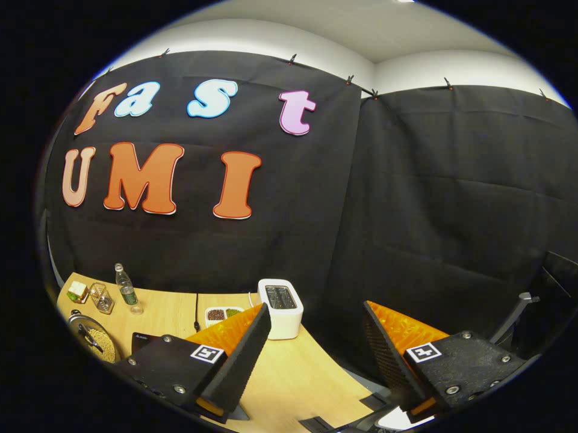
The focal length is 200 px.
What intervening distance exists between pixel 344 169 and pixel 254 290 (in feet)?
2.651

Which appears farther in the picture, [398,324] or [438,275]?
[438,275]

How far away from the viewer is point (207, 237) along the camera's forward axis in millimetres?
723

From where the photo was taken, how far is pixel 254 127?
707mm

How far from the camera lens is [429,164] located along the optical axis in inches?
23.61

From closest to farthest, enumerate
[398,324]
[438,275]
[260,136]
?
[398,324] → [438,275] → [260,136]

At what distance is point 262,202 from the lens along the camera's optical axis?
78.9 cm

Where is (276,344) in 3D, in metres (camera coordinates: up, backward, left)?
(-0.449, -0.478, 0.058)

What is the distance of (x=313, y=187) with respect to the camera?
872 mm

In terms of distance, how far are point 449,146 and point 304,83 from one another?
75.2 centimetres

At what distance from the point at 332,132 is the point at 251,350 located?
3.241ft

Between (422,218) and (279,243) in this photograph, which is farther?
(279,243)

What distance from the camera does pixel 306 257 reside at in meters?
0.917

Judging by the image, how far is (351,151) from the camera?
934 mm

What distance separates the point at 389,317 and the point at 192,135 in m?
0.800

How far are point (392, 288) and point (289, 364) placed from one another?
52.6 cm

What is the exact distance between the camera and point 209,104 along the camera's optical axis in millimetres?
608

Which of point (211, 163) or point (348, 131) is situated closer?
point (211, 163)

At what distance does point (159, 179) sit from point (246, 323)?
71.2 cm

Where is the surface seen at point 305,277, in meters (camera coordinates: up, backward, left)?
(-0.353, -0.937, -0.078)

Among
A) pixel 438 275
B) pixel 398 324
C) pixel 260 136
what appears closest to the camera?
pixel 398 324

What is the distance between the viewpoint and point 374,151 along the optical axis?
849 millimetres

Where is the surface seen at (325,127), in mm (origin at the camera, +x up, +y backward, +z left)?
(494, -840, -163)
